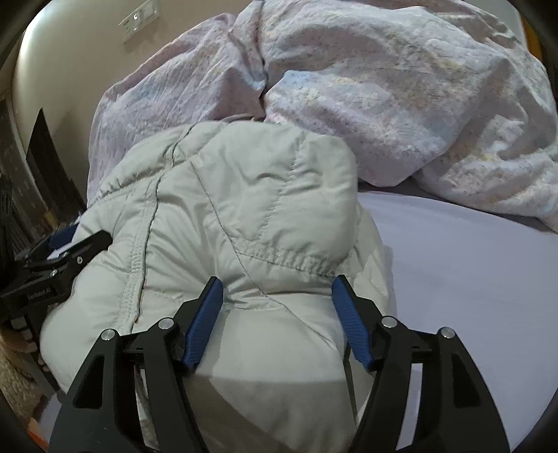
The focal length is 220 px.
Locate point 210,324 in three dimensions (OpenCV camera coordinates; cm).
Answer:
(-3.0, 4.4, 8.6)

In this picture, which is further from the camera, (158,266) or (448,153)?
(448,153)

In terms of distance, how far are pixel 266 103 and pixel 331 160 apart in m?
0.226

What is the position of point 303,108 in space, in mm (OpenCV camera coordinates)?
(32, -147, 238)

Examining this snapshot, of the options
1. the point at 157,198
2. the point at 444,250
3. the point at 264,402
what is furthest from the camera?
the point at 444,250

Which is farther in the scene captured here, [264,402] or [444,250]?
[444,250]

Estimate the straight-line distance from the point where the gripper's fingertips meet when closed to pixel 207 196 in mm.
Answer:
73

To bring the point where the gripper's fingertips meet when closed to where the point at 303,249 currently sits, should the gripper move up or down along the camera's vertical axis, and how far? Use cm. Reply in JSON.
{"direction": "up", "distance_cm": 2.5}

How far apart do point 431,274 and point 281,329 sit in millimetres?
161

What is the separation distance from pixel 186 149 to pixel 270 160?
78mm

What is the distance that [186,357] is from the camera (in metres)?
0.061

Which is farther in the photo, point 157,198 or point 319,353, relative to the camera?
point 157,198

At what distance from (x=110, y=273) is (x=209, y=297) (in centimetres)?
9.3

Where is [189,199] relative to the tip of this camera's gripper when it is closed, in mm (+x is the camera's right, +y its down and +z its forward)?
(-61, -54, 7)

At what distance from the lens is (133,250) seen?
0.419 feet

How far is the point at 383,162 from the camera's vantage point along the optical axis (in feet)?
0.761

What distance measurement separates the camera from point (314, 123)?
9.47 inches

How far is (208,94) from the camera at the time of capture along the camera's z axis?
28.3 centimetres

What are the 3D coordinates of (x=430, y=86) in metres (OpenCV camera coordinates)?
(0.176, -0.161, 0.160)

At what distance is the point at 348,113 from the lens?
0.221 metres

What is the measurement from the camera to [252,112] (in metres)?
0.309

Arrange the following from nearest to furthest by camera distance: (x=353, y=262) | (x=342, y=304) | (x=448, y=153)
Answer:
(x=342, y=304)
(x=353, y=262)
(x=448, y=153)

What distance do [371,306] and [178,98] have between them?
39.7 centimetres

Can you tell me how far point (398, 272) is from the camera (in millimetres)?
173

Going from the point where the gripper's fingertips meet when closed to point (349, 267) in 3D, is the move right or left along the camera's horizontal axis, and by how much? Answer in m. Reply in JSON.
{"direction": "right", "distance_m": 0.040}

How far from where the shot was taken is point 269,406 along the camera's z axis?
2.43 inches

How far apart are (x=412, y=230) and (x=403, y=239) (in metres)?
0.021
